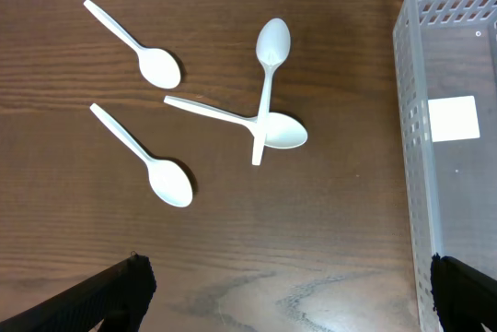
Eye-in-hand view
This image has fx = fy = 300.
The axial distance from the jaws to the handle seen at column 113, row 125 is 0.25 metres.
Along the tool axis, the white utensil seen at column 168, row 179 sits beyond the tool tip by 0.21 metres.
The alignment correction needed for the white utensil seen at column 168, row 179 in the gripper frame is 0.13 metres to the left and 0.08 metres down.
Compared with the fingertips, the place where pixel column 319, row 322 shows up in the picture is lower.
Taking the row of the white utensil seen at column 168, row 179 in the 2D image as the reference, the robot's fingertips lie below it.
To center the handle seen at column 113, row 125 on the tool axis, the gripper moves 0.20 metres to the left and 0.04 metres down.
